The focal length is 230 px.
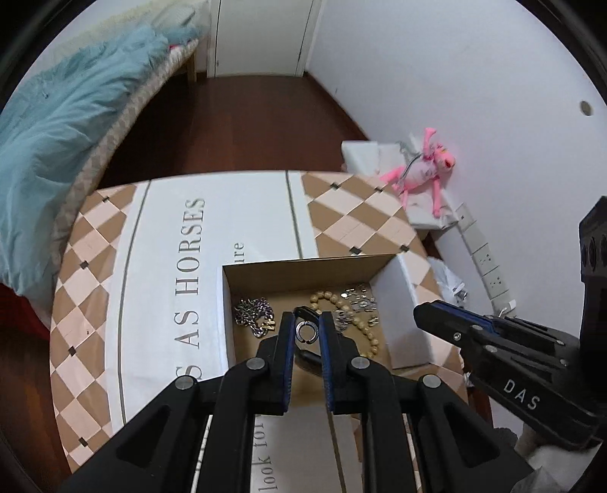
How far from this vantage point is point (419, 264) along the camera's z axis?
320 mm

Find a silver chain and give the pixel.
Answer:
(253,316)

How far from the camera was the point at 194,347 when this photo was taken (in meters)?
0.210

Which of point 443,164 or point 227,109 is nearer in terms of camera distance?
point 443,164

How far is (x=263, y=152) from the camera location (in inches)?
41.77

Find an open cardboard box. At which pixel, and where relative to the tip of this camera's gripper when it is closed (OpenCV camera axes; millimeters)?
(303, 262), offset (-1, -30, 77)

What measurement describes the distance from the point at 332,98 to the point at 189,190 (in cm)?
164.7

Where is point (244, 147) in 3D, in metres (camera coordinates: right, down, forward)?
(-0.306, -0.557, 1.057)

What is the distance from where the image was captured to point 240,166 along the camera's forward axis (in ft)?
3.226

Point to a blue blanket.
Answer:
(68,126)

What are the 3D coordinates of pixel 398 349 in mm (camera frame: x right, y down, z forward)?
(103, 101, 229)

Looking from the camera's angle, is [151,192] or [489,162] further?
[489,162]

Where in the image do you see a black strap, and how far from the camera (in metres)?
[308,360], 0.199 metres

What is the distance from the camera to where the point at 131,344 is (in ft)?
0.625

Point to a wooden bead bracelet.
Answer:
(364,326)

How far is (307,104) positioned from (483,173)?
1.357 metres

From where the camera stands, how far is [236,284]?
0.218m

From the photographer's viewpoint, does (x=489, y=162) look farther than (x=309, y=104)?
No

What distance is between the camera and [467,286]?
0.717 m

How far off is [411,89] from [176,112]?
4.634 ft

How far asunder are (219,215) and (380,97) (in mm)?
1160

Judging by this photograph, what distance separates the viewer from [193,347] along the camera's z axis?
0.687 feet

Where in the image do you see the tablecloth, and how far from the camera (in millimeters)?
(167, 265), 245 millimeters
